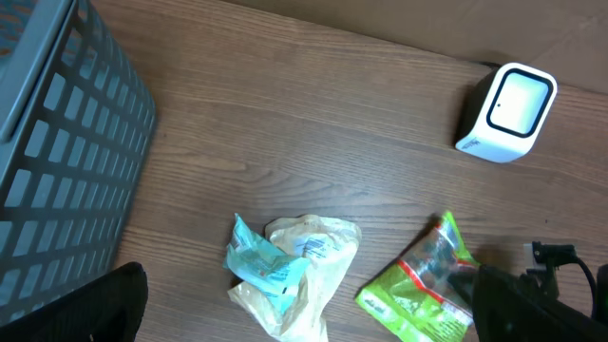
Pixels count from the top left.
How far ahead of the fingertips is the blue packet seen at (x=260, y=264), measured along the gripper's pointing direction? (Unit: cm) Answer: 21.7
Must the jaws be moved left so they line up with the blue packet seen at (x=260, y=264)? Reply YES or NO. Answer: YES.
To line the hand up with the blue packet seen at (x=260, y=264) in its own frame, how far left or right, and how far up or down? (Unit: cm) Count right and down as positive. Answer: (-5.4, 19.5)
